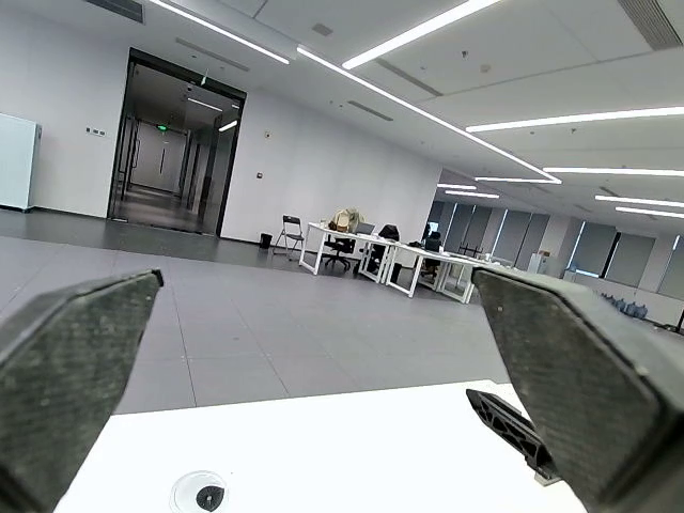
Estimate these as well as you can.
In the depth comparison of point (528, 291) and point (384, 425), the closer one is point (528, 291).
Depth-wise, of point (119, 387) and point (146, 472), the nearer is point (119, 387).
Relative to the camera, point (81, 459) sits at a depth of 65 mm.
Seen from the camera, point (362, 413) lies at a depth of 517 mm.
